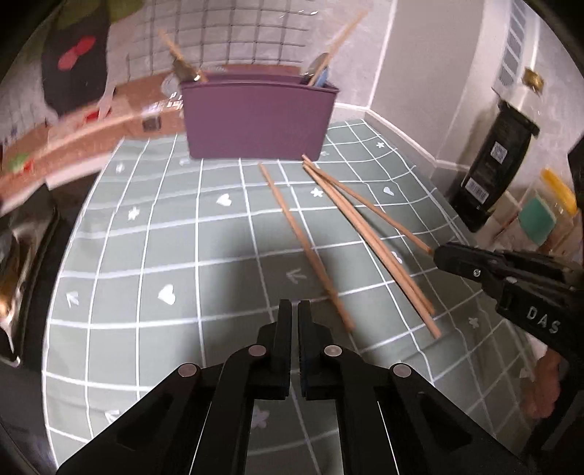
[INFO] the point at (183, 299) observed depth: 15 cm.
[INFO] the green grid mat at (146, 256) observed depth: 16 cm.
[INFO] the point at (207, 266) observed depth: 17 cm.
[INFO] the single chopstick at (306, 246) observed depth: 19 cm.
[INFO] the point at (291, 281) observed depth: 17 cm.
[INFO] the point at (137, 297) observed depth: 14 cm.
